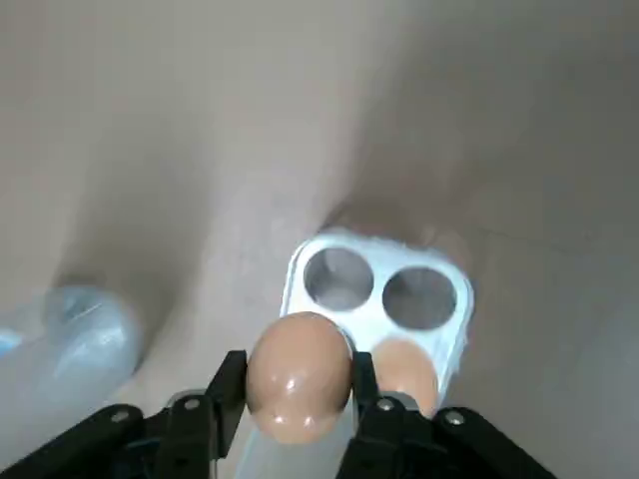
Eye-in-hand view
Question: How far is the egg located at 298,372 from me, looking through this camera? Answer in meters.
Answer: 0.141

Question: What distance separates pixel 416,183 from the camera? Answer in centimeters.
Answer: 23.3

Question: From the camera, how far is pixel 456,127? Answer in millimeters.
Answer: 222

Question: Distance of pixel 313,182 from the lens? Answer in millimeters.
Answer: 242

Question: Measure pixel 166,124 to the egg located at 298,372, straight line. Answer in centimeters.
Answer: 18.8

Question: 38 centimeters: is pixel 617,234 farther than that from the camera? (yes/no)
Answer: No.

